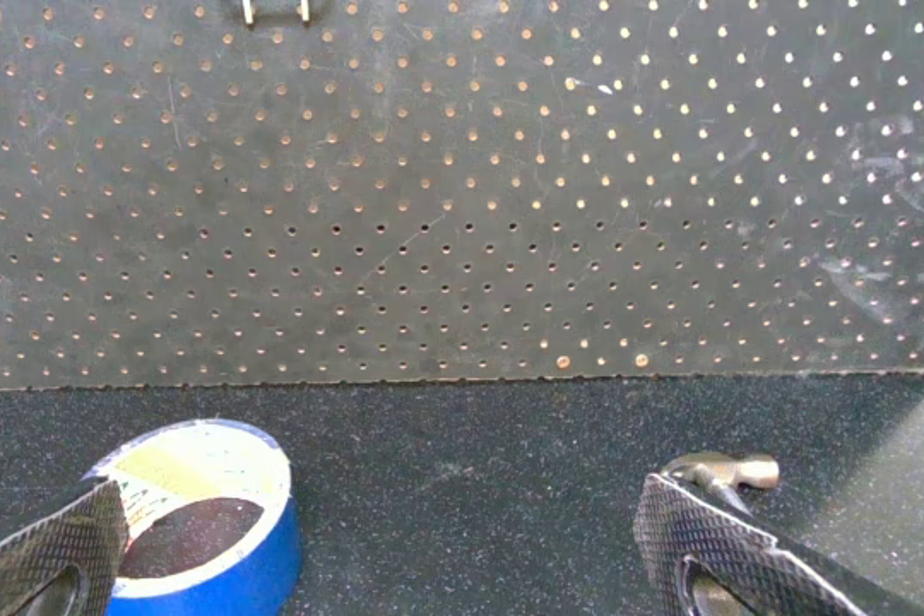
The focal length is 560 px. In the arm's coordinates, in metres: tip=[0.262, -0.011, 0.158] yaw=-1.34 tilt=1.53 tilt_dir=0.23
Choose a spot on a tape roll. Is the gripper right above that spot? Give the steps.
Tape roll: at (226, 555)
Spot straight below the gripper: below the image
Error right in the image ≈ -0.059 m
Error up in the image ≈ 0.062 m
Image right, in the arm's axes = (cos(yaw), sin(yaw)) = (cos(-1.34), sin(-1.34)) = (0.229, -0.973)
Image up, in the arm's axes = (-sin(yaw), cos(yaw)) = (0.973, 0.229)
Move = error right · image right + error up · image up = -0.059 · (0.229, -0.973) + 0.062 · (0.973, 0.229) = (0.047, 0.072) m
Target = tip + move = (0.262, -0.011) + (0.047, 0.072) = (0.309, 0.061) m
Distance to move = √(0.047² + 0.072²) = 0.086 m
Lined up (within 0.02 m)? 0.086 ≥ 0.02, so no
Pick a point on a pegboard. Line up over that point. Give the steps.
Pegboard: at (450, 189)
Spot straight below the gripper: below the image
Error right in the image ≈ 0.034 m
Error up in the image ≈ 0.236 m
Image right, in the arm's axes = (cos(yaw), sin(yaw)) = (cos(-1.34), sin(-1.34)) = (0.229, -0.973)
Image up, in the arm's axes = (-sin(yaw), cos(yaw)) = (0.973, 0.229)
Move = error right · image right + error up · image up = 0.034 · (0.229, -0.973) + 0.236 · (0.973, 0.229) = (0.237, 0.021) m
Target = tip + move = (0.262, -0.011) + (0.237, 0.021) = (0.499, 0.010) m
Distance to move = √(0.237² + 0.021²) = 0.238 m
Lined up to begin with (within 0.02 m)? 0.238 ≥ 0.02, so no
